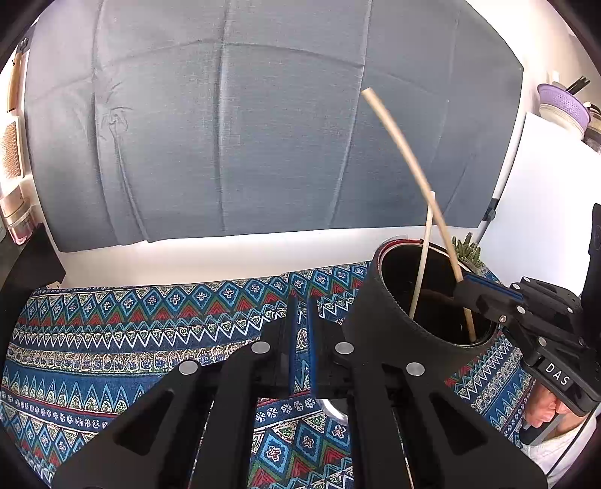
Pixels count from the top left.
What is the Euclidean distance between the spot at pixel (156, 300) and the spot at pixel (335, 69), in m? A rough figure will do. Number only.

0.41

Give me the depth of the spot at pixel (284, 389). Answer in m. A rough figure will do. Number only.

0.07

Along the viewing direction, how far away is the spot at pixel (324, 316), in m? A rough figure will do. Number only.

0.30

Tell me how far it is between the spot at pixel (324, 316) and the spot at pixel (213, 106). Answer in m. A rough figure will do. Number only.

0.32

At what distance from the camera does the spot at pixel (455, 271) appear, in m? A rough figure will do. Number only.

0.13

